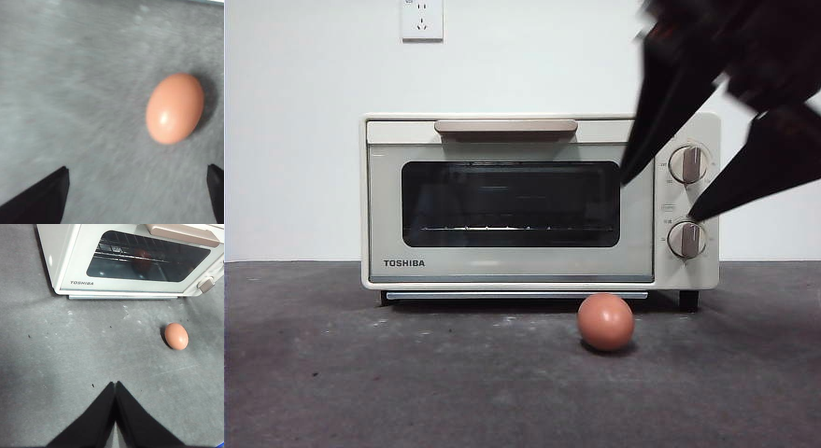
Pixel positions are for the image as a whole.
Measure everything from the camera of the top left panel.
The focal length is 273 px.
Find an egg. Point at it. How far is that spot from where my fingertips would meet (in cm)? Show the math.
Where the fingertips would meet: pixel (139, 174), depth ≈ 12.3 cm
Egg: pixel (174, 108), depth ≈ 20.8 cm
Forward = object depth − fingertip depth = 20.8 − 12.3 = 8.5 cm
Right of the fingertips ≈ 2.7 cm
Down from the fingertips ≈ -3.0 cm
Total distance = √(forward² + right² + down²) = √(8.5² + 2.7² + (-3.0)²) = 9.4 cm
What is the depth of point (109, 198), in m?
0.25
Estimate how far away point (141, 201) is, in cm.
23.6
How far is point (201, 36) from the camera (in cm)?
25.3
